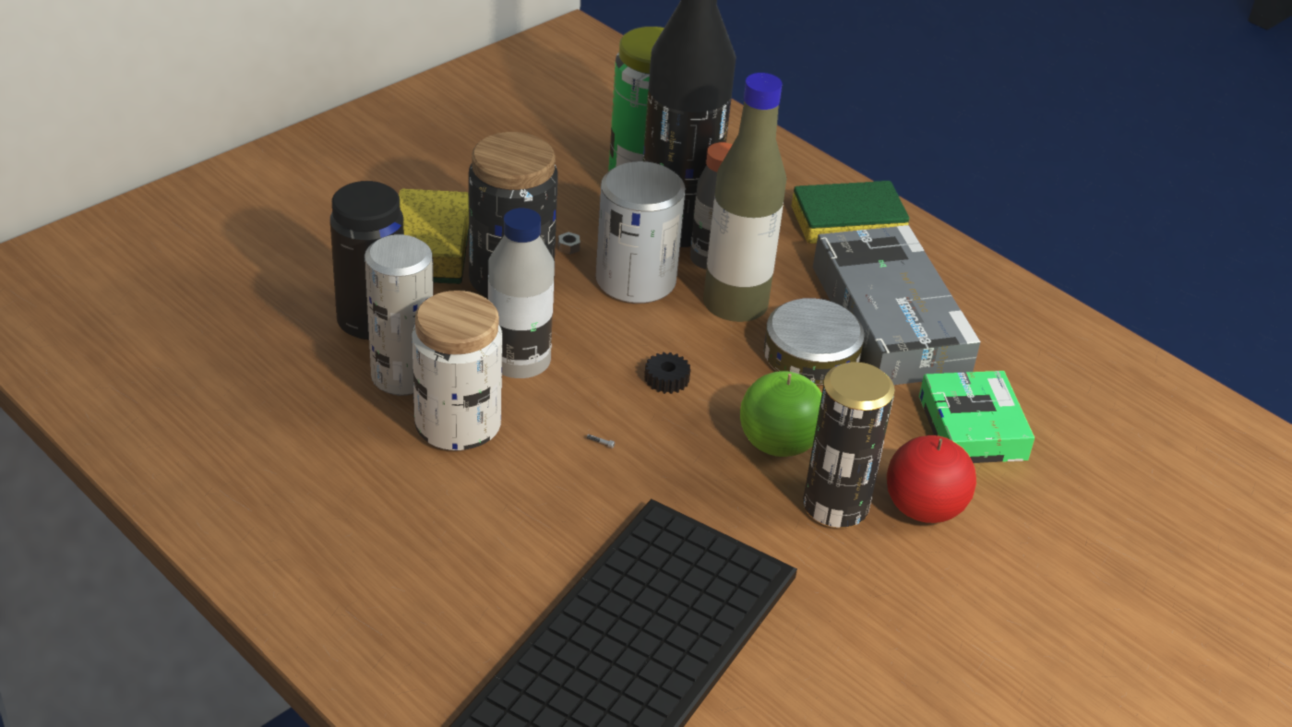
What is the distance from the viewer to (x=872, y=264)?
153.6 cm

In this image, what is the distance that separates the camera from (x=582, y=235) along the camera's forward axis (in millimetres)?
1607

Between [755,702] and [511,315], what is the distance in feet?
1.29

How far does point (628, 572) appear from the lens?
1.26m

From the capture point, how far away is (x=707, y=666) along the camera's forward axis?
1.20 metres

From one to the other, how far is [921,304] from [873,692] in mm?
411

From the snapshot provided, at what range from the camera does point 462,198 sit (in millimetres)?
1583

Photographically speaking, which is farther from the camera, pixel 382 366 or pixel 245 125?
pixel 245 125

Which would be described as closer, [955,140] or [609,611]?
[609,611]

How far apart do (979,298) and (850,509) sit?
13.59 inches

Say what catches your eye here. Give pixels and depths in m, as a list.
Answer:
- box [896,303]: 1.494 m
- can [395,307]: 1.353 m

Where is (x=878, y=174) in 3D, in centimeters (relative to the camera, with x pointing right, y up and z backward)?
(45.7, 37.1, -332.8)

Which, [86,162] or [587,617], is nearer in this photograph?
[587,617]

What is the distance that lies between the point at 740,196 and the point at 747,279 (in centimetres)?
8.8

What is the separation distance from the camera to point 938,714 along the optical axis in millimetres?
1201

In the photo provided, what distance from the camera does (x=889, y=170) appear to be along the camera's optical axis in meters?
3.34

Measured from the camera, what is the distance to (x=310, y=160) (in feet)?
5.49

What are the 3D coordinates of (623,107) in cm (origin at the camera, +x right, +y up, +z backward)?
(-2.2, 24.4, -161.0)
